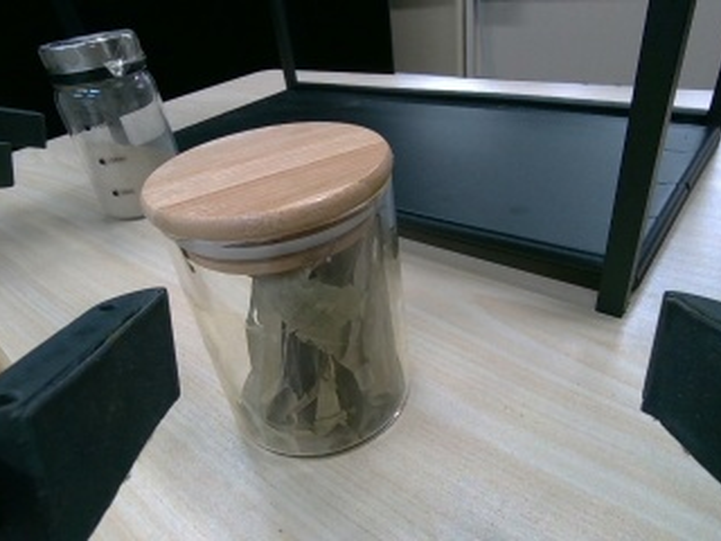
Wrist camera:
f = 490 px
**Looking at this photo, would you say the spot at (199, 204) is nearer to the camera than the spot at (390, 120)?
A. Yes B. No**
A. Yes

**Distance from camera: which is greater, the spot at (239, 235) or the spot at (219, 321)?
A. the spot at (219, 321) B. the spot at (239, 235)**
A. the spot at (219, 321)

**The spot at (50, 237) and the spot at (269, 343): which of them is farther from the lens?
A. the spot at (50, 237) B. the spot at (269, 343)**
A. the spot at (50, 237)

